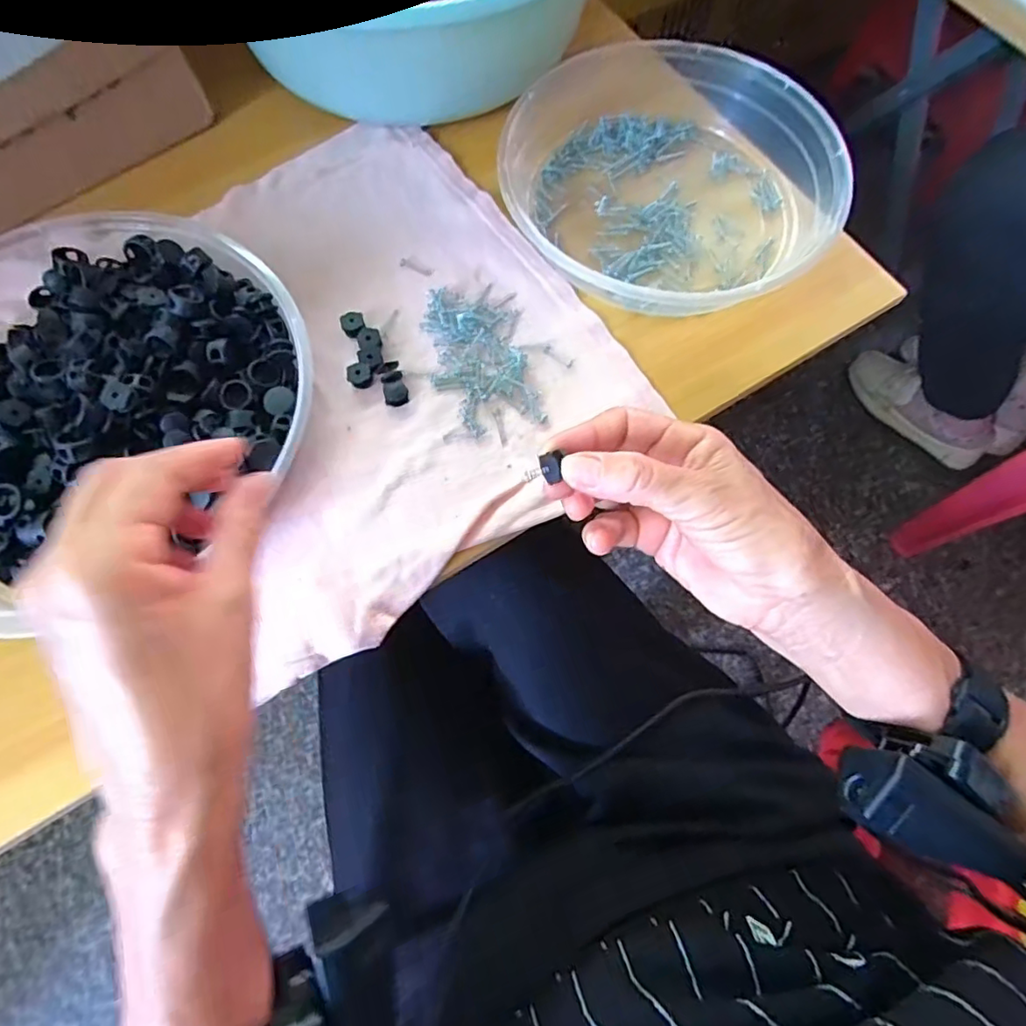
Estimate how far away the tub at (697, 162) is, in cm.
36.4
